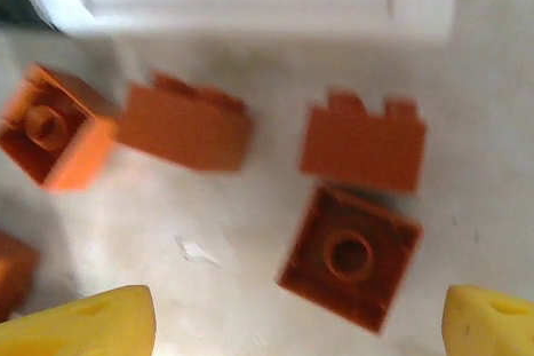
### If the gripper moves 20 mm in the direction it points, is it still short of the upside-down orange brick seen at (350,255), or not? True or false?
true

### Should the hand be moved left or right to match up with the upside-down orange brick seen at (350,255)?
right

